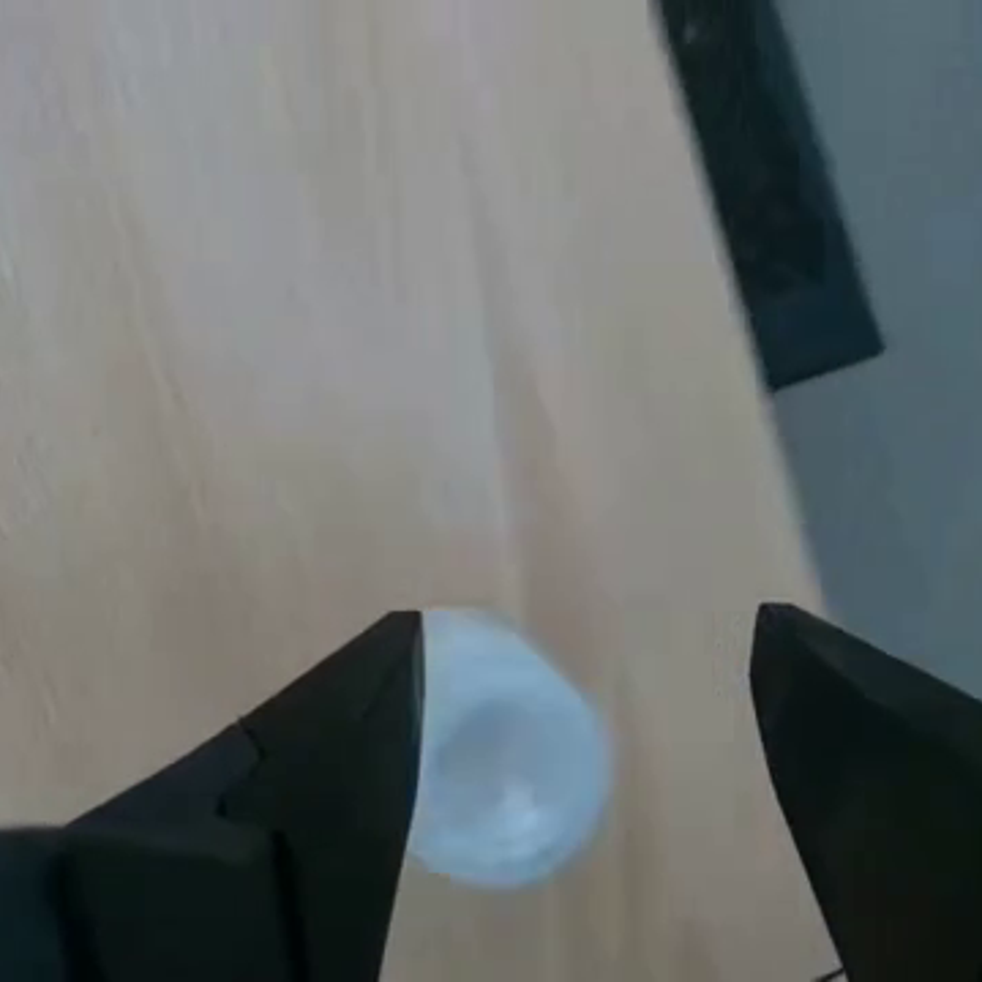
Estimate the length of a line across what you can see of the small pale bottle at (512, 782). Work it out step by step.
Actual span: about 5.1 cm
Edges: (506, 886), (523, 633)
Span in the image = sqrt((523 - 506)^2 + (886 - 633)^2) = 254 px
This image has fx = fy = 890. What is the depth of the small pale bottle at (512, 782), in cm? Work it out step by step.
Depth = focal length * actual span / span in the image = 890 * 5.1 / 254 = 17.9 cm
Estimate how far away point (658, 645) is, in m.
0.19
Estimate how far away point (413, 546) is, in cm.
18.0
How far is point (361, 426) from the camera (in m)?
0.18
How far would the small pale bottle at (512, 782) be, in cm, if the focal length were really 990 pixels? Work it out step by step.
Depth = focal length * actual span / span in the image = 990 * 5.1 / 254 = 19.9 cm
